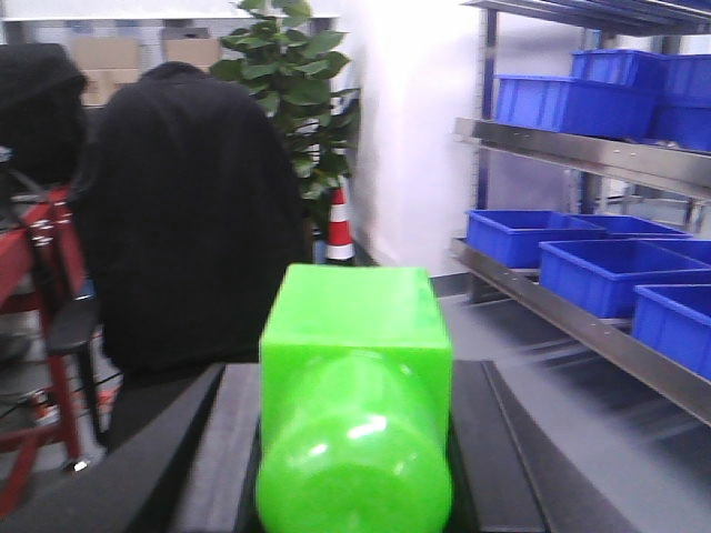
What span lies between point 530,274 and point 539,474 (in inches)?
79.86

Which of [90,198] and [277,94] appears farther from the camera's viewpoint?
[277,94]

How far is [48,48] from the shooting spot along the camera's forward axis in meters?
1.585

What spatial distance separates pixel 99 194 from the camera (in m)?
1.277

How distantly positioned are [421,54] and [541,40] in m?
0.553

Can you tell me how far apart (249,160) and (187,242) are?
251 mm

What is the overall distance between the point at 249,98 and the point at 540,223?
1.502 meters

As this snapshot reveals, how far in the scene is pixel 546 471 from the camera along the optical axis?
7.7cm

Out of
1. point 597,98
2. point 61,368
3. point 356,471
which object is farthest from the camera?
point 597,98

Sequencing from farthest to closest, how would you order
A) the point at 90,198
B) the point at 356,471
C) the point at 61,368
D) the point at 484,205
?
1. the point at 484,205
2. the point at 61,368
3. the point at 90,198
4. the point at 356,471

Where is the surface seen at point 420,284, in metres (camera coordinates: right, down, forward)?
(0.014, 0.008, 0.107)

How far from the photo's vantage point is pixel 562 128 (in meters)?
1.705

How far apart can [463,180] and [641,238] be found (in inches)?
28.52

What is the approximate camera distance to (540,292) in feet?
6.164

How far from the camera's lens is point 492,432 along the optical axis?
86mm

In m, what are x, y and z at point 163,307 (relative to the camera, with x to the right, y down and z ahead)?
(-0.438, 0.156, 1.331)

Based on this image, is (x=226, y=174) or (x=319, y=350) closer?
(x=319, y=350)

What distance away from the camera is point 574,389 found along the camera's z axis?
194.4 cm

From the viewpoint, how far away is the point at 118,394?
4.167 ft

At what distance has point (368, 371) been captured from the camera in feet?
0.271

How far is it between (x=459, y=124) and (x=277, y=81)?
2.908 feet

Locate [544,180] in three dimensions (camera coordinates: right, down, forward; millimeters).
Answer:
(927, -288, 2625)

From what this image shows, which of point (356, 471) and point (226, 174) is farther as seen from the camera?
point (226, 174)
